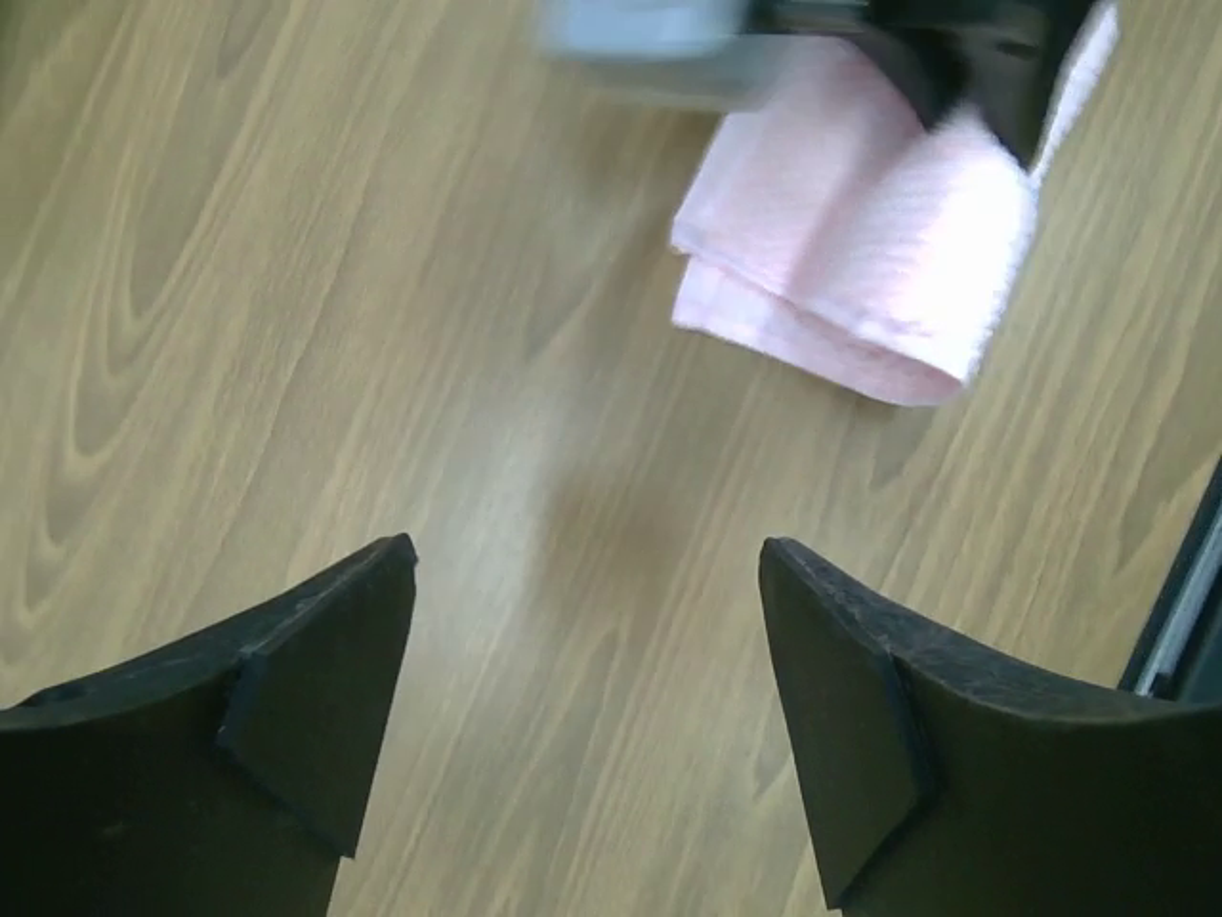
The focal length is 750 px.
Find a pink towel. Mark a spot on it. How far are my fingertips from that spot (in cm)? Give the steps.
Where the fingertips would meet: at (587, 550), depth ≈ 14.9 cm
Pink towel: at (854, 237), depth ≈ 23.7 cm
Forward = object depth - fingertip depth = 23.7 - 14.9 = 8.8 cm
Right of the fingertips ≈ 8.2 cm
Down from the fingertips ≈ -9.0 cm
Straight-line distance = √(forward² + right² + down²) = √(8.8² + 8.2² + (-9.0)²) = 15.0 cm
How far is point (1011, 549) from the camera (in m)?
0.270
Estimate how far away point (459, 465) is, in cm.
27.6
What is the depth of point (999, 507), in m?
0.270
